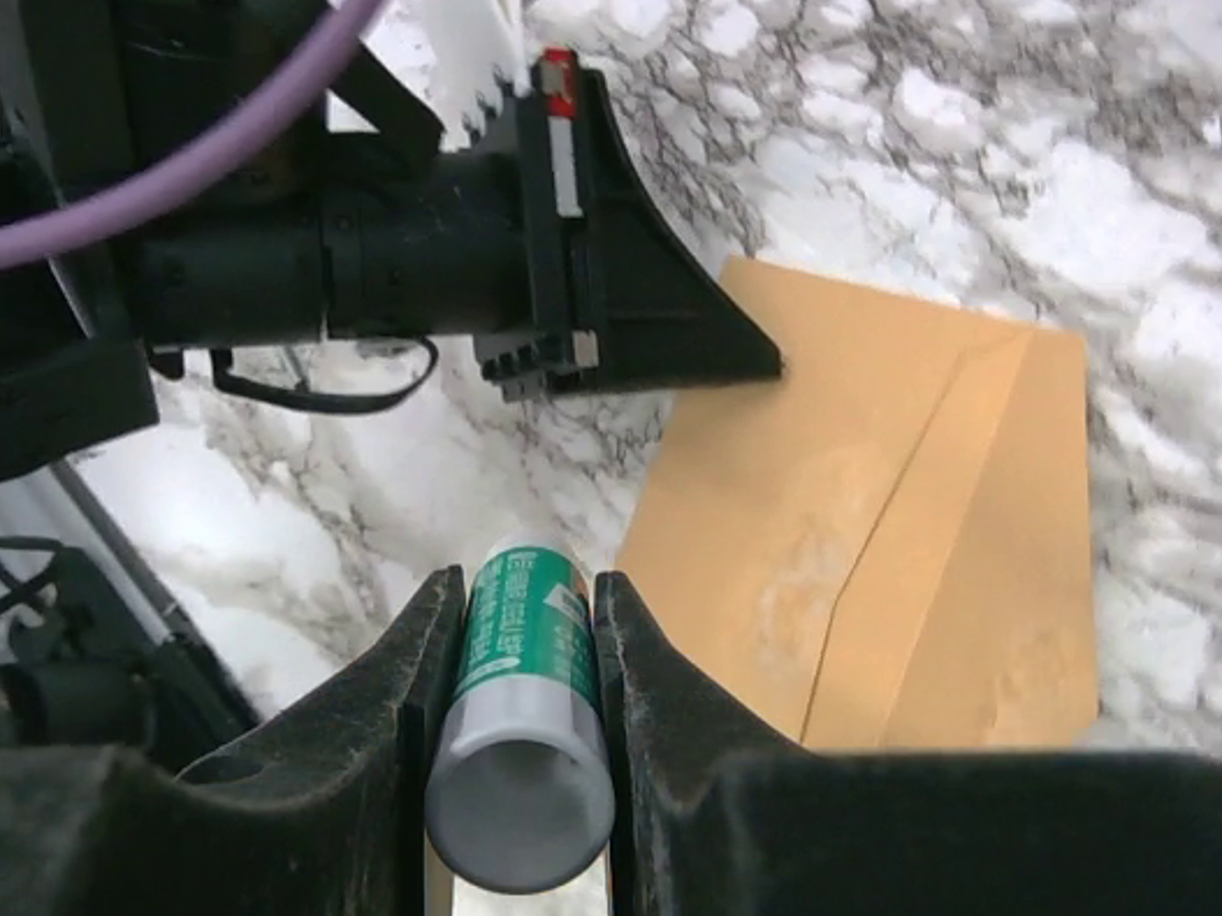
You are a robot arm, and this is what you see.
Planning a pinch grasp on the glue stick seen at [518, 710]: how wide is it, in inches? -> around 0.7in
